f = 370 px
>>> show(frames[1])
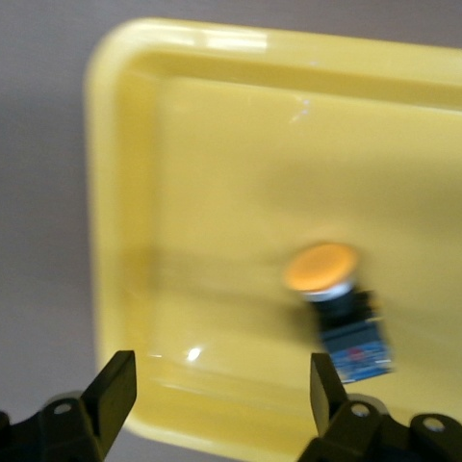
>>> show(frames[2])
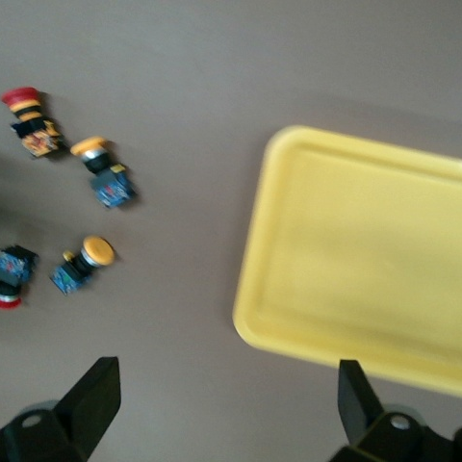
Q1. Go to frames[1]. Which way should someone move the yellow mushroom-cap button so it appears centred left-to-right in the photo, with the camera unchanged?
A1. left

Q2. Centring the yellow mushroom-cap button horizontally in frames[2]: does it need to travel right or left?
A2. right

